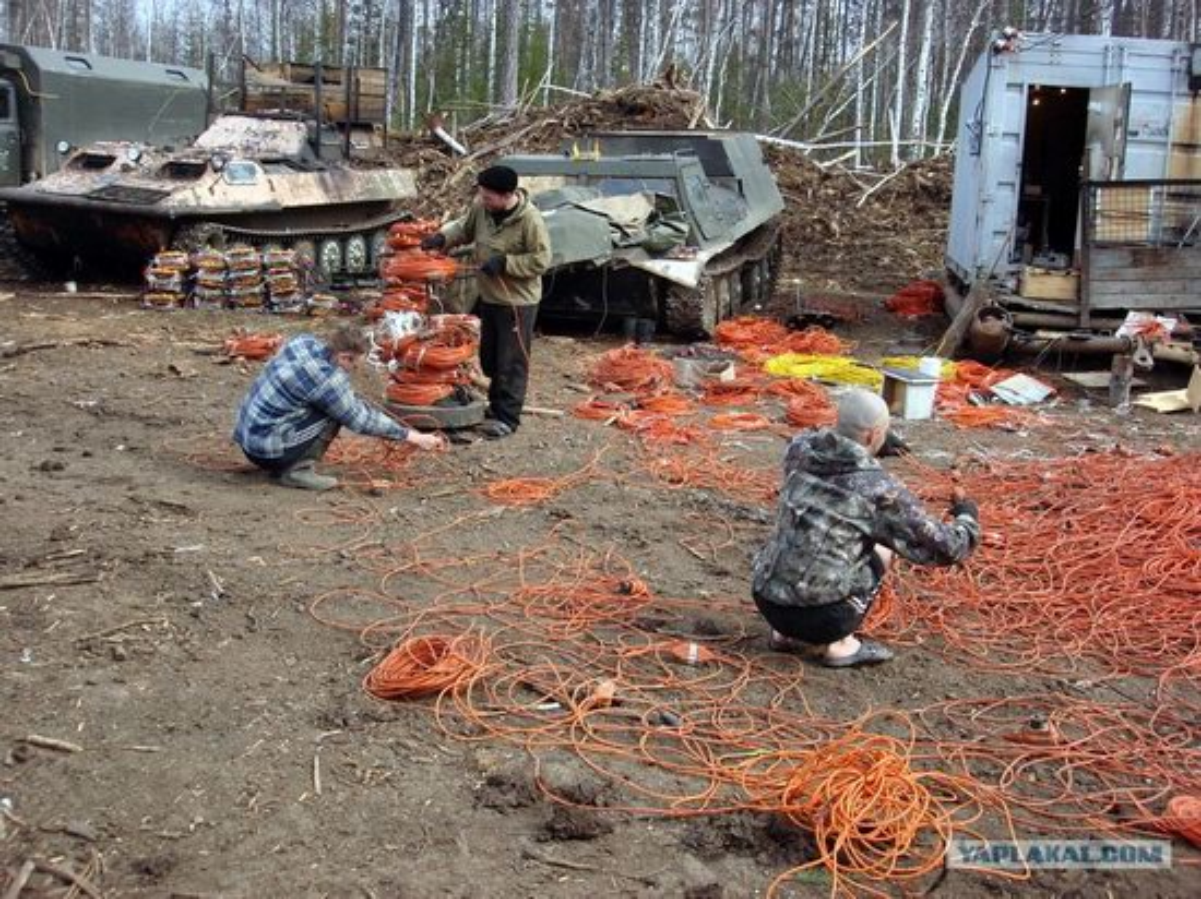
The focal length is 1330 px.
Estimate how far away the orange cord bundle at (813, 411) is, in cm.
962.9
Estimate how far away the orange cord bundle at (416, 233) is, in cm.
982.0
